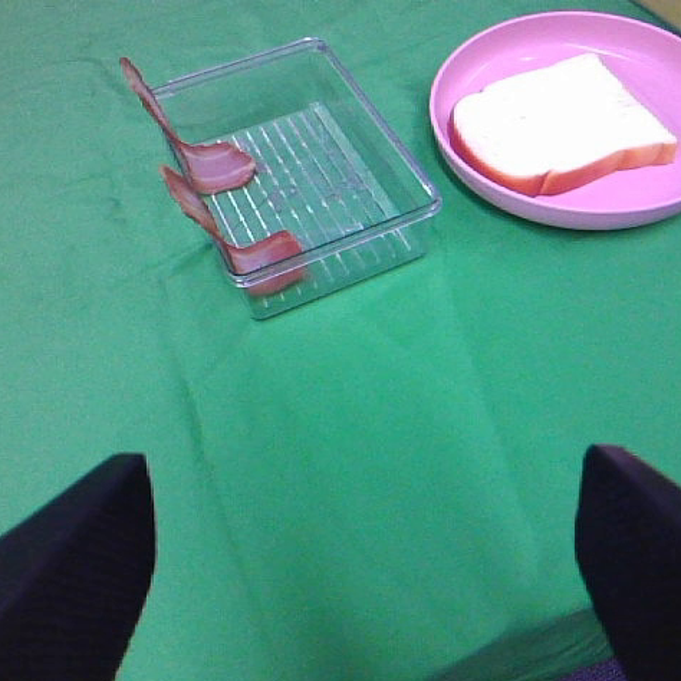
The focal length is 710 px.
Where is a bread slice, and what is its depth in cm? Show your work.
Position in the image: (548, 130)
Edge pixels: (459, 154), (639, 104)
Apparent span = √((639 − 459)² + (154 − 104)²) = 187 px
True span ≈ 12.9 cm
Distance from the camera = focal length × true span / apparent span = 710 × 12.9 / 187 = 49.0 cm
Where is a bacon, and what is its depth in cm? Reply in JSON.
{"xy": [216, 165], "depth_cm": 50.0}
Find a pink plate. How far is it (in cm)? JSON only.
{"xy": [670, 75], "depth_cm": 52.5}
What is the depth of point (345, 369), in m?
0.405
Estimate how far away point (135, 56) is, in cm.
59.2
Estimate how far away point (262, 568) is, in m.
0.343
